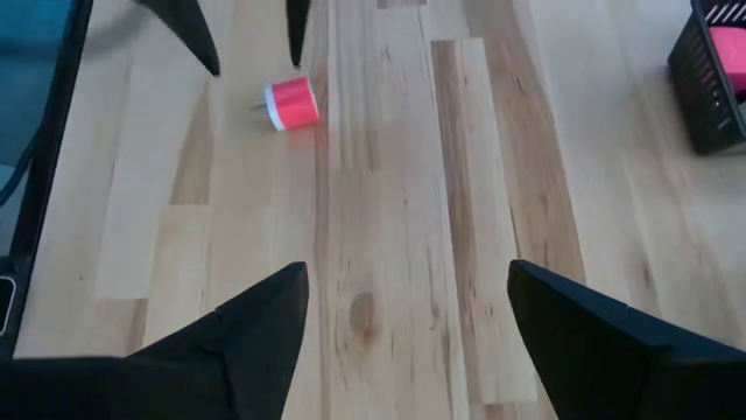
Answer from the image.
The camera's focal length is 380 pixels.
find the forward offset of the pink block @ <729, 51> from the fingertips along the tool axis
18.6cm
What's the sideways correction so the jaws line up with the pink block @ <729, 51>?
right by 22.8cm
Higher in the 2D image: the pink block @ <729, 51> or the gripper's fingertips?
the pink block @ <729, 51>
